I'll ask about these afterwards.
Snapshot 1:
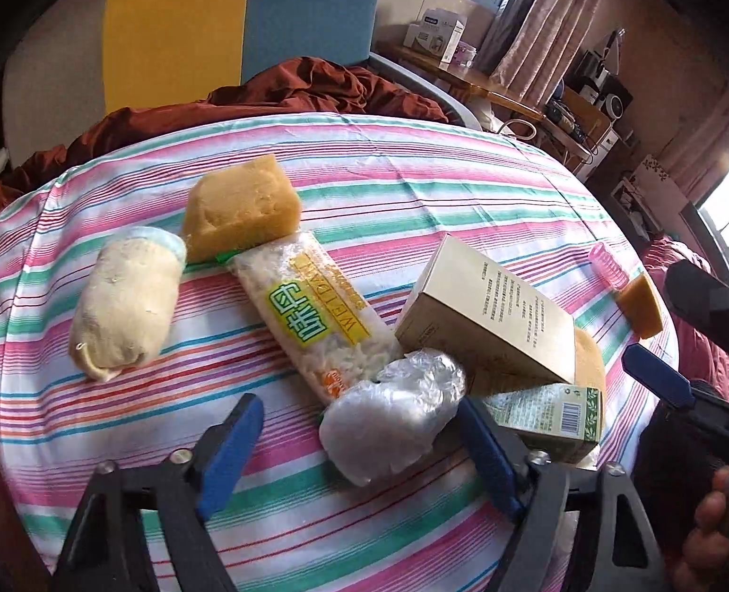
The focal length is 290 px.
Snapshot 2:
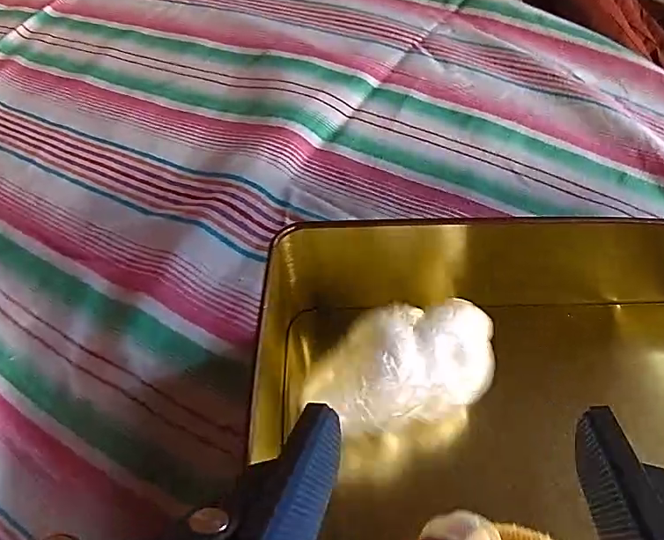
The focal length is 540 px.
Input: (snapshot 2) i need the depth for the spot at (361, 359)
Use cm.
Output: 16.6 cm
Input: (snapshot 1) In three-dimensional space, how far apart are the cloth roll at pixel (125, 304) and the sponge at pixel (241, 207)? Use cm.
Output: 8.4 cm
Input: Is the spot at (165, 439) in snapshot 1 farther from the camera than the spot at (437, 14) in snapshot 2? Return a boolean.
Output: false
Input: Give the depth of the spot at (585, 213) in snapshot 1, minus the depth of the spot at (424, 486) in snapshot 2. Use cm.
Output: 22.2 cm
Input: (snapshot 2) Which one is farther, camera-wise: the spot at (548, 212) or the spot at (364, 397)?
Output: the spot at (548, 212)
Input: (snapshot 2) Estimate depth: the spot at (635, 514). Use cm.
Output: 6.9 cm
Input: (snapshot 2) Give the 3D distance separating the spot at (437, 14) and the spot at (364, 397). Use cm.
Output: 29.6 cm
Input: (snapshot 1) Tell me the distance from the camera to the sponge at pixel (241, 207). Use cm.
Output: 15.0 cm
